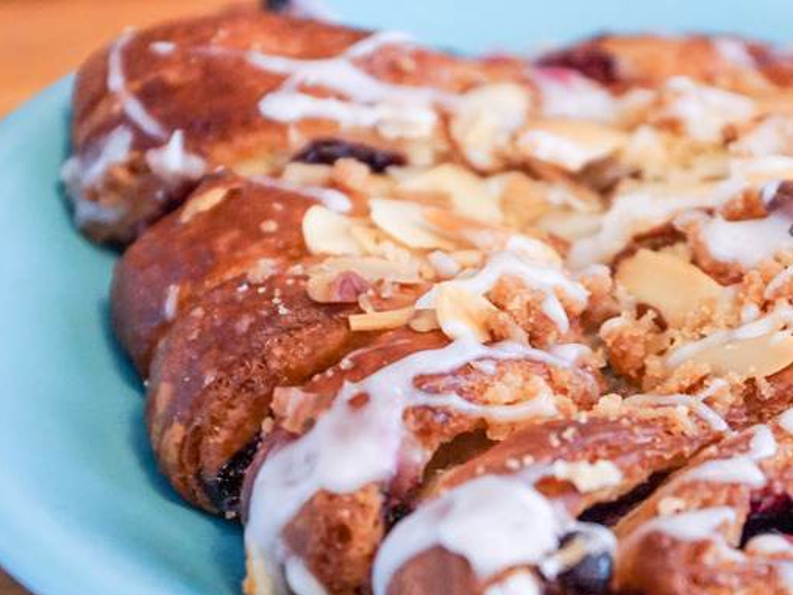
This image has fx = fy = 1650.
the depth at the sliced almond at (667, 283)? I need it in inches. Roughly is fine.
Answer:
Roughly 9in
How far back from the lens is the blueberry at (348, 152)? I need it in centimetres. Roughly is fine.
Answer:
Roughly 25cm
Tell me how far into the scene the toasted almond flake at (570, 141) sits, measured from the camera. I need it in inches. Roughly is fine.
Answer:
Roughly 10in
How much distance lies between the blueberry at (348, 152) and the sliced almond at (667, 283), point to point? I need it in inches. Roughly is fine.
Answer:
Roughly 2in
